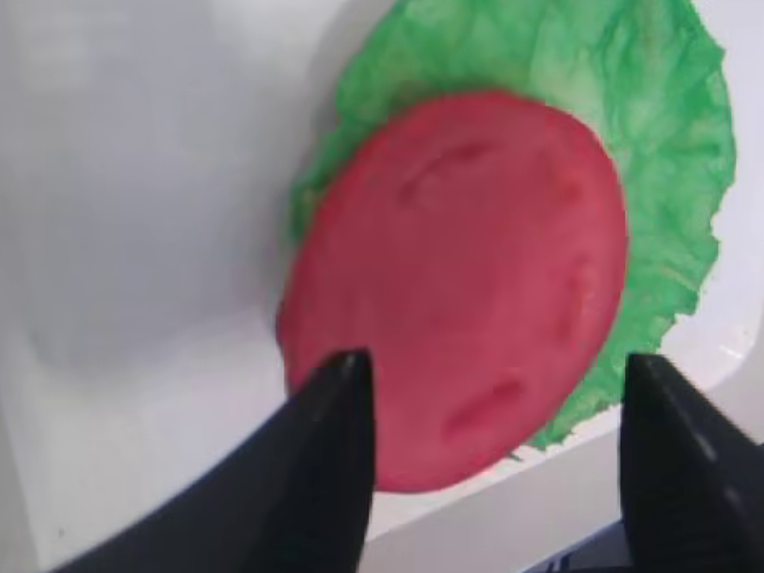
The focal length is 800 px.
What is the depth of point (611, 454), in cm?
25.2
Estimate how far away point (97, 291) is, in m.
0.147
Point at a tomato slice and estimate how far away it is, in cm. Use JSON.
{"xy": [461, 284], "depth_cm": 14.4}
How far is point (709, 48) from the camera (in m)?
0.189
